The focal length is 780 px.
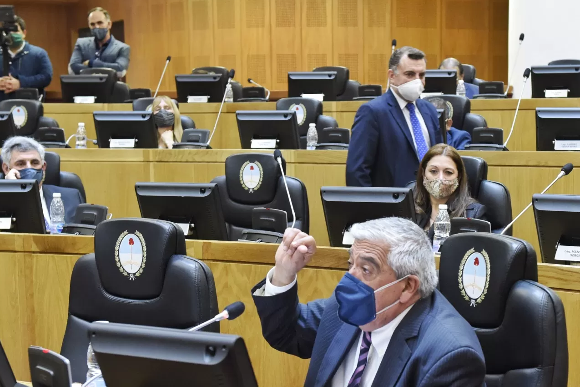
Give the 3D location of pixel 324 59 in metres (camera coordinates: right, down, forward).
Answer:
(0.48, -1.87, 10.94)

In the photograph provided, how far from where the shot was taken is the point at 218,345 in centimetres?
129

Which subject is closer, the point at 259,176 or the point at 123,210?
the point at 259,176

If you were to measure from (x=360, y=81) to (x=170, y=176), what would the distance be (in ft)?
20.3

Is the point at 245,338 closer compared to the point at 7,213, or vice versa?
the point at 245,338

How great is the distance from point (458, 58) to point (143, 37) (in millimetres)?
4715

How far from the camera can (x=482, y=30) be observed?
11.5 m

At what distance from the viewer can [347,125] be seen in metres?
6.91

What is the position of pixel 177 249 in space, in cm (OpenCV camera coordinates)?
(-36, 18, 251)

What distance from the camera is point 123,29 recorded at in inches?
478

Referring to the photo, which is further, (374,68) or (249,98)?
(374,68)

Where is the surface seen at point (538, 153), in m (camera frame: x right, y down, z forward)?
(1.42, -0.23, 4.48)

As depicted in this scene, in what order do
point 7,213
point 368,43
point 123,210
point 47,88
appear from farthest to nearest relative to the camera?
1. point 47,88
2. point 368,43
3. point 123,210
4. point 7,213

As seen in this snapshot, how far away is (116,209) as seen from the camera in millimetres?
5304

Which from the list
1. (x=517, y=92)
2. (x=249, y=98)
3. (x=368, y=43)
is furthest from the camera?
(x=368, y=43)

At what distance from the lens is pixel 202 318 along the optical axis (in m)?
2.39

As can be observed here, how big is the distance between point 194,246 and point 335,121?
3.42 meters

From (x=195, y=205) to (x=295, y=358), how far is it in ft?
2.54

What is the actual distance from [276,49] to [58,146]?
553cm

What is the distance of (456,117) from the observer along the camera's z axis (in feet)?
19.3

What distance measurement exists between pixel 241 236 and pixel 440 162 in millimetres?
966

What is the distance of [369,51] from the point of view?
1098 cm

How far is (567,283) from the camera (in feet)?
8.13
